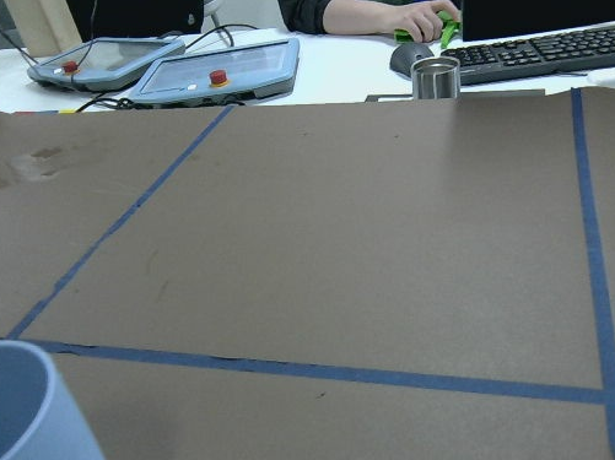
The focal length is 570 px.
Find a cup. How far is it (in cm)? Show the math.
Position in the image: (435, 74)
Opposite edges: (411, 77), (459, 77)
Size in the image = 459 − 411 = 48 px
Real size ≈ 5.6 cm
Distance = focal length × real size ÷ size in the image = 570 × 5.6 ÷ 48 = 66.5 cm
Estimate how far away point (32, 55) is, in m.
1.41
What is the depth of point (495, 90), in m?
0.87
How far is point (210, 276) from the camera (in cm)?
43.6
